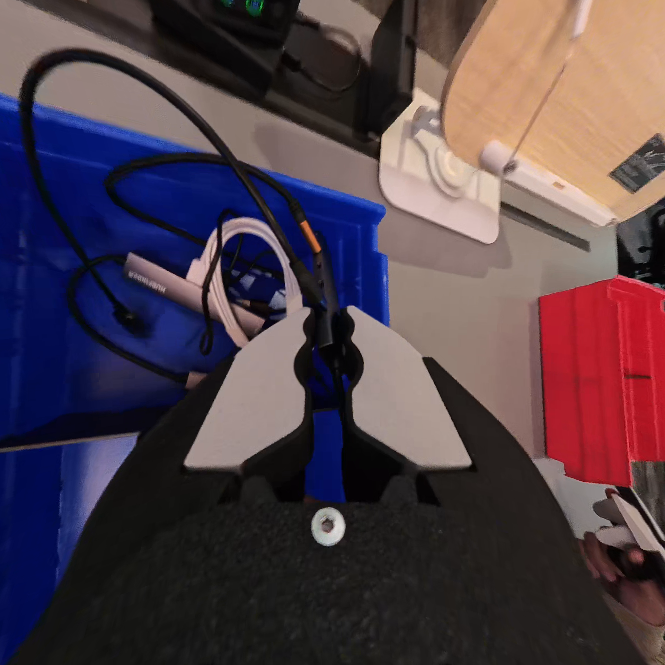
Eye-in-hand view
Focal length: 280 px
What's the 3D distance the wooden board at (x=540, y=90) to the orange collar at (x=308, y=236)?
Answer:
8.0 in
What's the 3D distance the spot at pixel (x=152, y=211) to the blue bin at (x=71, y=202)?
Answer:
1.6 in
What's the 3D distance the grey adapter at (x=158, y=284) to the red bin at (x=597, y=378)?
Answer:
21.3 in
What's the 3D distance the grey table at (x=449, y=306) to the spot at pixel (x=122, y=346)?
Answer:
14.1 in
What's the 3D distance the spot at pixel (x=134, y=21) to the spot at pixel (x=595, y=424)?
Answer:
26.5 in
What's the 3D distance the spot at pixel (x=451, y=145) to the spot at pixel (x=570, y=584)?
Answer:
10.1 in
